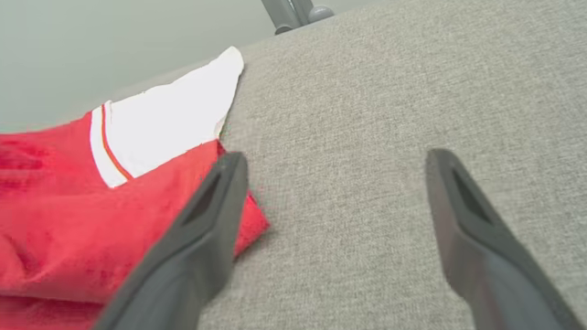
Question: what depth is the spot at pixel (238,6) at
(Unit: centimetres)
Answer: Around 70 centimetres

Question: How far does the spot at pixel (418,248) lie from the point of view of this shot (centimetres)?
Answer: Around 18 centimetres

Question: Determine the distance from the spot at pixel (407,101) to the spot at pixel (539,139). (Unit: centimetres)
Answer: Around 7 centimetres

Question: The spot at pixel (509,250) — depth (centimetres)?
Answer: Around 8 centimetres

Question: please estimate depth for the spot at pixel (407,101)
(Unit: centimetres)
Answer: Around 24 centimetres

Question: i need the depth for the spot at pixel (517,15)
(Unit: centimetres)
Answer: Around 26 centimetres

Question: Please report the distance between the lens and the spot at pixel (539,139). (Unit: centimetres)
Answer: Around 19 centimetres

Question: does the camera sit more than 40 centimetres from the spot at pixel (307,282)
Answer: No

